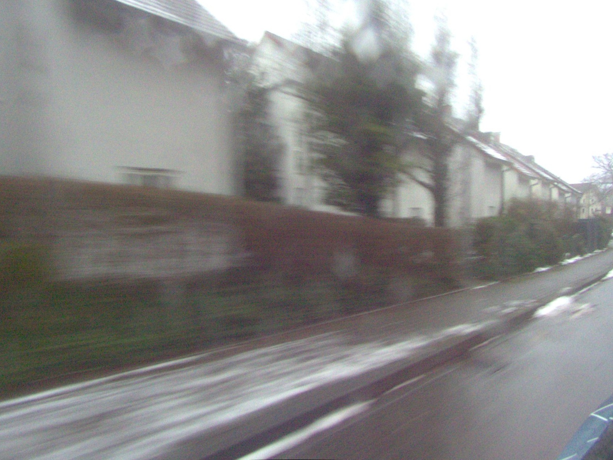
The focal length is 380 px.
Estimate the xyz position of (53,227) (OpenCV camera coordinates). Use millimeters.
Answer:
(-2157, -24, 3196)

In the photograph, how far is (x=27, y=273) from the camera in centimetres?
304

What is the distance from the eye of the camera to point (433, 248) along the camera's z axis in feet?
25.4

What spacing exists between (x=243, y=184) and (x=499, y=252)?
10573 mm

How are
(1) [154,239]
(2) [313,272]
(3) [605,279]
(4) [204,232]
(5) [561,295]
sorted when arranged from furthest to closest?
1. (3) [605,279]
2. (5) [561,295]
3. (2) [313,272]
4. (4) [204,232]
5. (1) [154,239]

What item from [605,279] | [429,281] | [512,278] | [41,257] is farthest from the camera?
[605,279]

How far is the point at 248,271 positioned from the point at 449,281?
4889 mm

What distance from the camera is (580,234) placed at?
59.5 feet

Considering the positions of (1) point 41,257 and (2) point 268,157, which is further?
(2) point 268,157

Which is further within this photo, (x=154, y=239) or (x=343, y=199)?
(x=343, y=199)

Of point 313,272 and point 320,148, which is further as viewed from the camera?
point 320,148

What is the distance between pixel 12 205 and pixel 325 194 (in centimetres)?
615

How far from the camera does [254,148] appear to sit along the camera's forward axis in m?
15.0

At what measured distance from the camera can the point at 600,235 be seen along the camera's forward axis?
78.4 ft

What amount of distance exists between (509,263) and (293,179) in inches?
338

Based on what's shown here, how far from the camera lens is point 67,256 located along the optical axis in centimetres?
332

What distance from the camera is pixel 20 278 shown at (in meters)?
3.21

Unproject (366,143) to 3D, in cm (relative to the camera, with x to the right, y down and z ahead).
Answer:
(127, -174, 802)

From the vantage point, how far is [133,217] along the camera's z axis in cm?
381

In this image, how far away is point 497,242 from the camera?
1037cm

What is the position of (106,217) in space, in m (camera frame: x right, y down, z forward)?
(-1.83, -0.11, 3.43)

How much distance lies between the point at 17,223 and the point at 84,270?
67 cm

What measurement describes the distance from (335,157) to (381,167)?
133 centimetres
